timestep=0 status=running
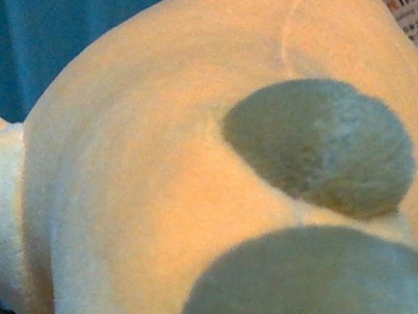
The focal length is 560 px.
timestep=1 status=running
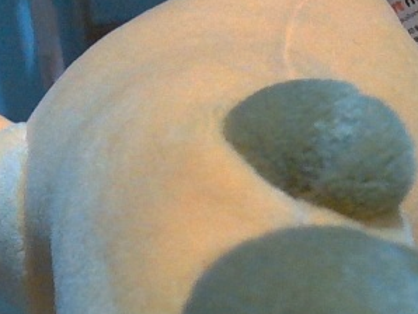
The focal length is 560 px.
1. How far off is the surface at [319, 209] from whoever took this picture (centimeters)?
~6.9 cm
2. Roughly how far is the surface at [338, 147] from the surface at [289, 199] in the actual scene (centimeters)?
~0.8 cm
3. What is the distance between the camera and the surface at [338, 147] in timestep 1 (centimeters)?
~6.8 cm
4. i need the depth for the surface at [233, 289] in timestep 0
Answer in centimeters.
~5.5 cm
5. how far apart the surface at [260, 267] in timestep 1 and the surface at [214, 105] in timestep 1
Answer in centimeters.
~2.6 cm
